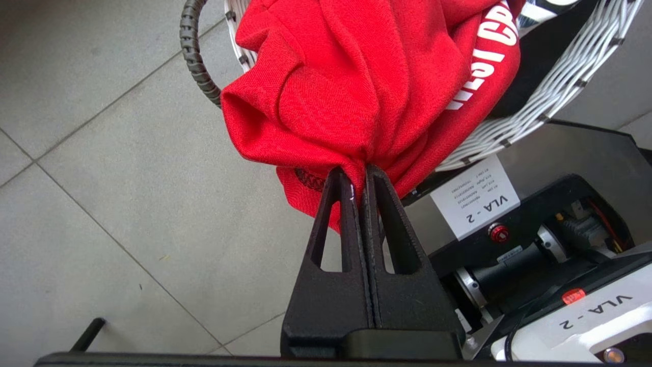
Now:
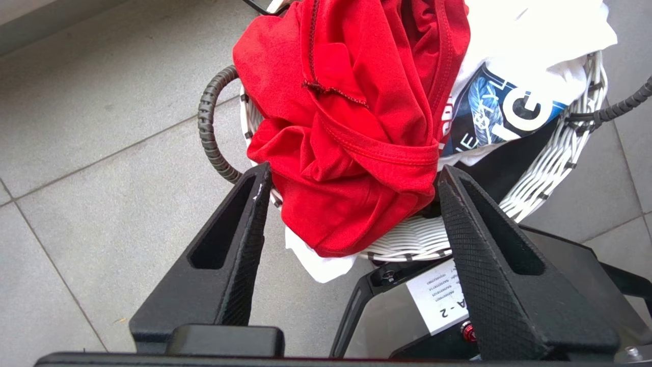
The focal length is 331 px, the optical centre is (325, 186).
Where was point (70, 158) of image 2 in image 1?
[73, 112]
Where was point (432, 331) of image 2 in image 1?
[459, 237]
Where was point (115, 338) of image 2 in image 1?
[163, 273]
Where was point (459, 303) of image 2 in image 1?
[486, 207]
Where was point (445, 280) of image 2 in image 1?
[471, 186]
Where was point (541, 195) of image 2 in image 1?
[578, 83]
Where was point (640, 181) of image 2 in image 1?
out of view
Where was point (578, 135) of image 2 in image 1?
[630, 1]
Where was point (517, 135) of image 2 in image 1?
[553, 13]
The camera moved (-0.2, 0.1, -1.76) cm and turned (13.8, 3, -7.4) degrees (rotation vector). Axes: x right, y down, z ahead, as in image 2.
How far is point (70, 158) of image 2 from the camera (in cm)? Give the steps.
In image 1: (73, 112)
Lens distortion: small
With the camera's turn undone = (73, 112) rotated by (-13.8, -3, 7.4) degrees = (61, 159)
Shift in x = 61 − 70 = -9 px, too small to triangulate
Depth ≈ 67.9 cm
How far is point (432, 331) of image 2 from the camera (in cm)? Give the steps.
In image 1: (459, 237)
Lens distortion: small
With the camera's turn undone = (459, 237) rotated by (-13.8, -3, 7.4) degrees = (435, 339)
Shift in y = 339 − 331 = 8 px, too small to triangulate
Depth ≈ 51.3 cm
